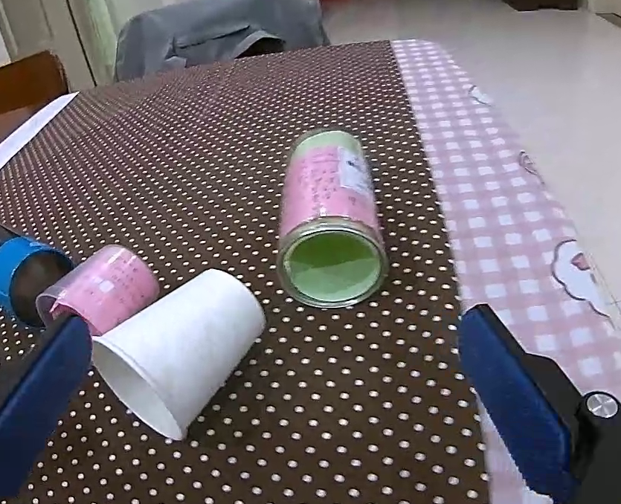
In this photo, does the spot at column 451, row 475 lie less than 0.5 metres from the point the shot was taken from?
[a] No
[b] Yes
[b] Yes
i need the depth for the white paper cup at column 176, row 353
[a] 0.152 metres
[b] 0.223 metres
[b] 0.223 metres
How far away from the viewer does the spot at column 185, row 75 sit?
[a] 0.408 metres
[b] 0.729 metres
[b] 0.729 metres
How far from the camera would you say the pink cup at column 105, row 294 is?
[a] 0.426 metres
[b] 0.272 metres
[b] 0.272 metres
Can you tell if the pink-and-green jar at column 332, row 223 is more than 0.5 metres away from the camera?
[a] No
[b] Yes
[a] No
